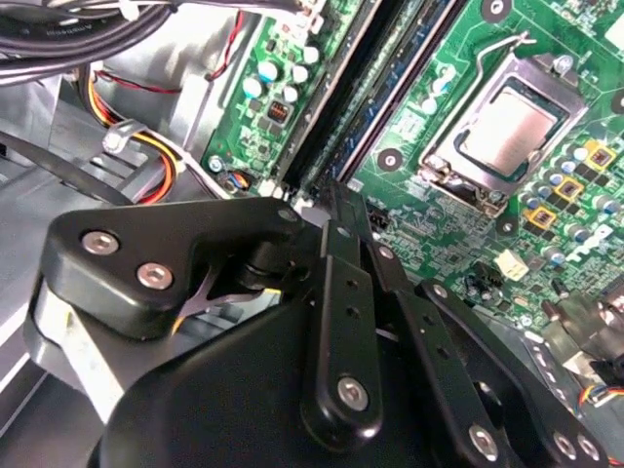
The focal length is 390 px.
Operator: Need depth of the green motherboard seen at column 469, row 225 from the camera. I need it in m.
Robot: 0.20m.
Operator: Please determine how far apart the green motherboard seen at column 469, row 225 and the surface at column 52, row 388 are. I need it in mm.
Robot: 216mm.
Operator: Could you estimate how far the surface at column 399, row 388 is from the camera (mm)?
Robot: 81mm.
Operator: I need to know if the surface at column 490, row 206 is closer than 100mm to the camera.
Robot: Nope.
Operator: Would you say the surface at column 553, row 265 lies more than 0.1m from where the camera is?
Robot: Yep.
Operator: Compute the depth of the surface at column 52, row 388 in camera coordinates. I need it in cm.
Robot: 17cm.
